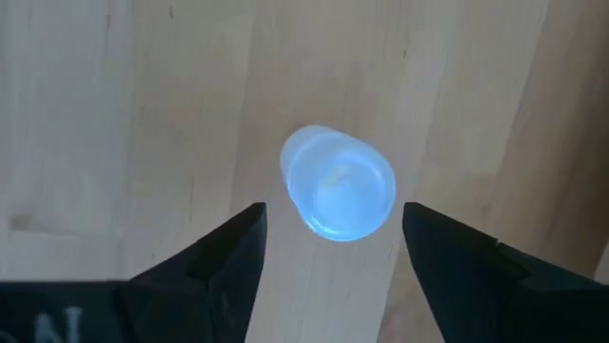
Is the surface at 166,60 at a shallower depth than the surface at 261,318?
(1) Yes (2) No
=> (1) Yes
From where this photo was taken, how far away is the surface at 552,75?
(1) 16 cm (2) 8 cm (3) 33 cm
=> (1) 16 cm
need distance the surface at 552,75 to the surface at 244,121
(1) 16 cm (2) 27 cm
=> (1) 16 cm
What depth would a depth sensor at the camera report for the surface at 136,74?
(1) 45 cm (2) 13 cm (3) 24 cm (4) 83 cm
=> (2) 13 cm
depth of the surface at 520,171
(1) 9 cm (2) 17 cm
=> (2) 17 cm
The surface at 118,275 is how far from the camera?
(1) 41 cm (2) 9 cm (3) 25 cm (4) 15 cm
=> (4) 15 cm
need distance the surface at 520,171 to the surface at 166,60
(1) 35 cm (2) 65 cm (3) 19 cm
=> (3) 19 cm
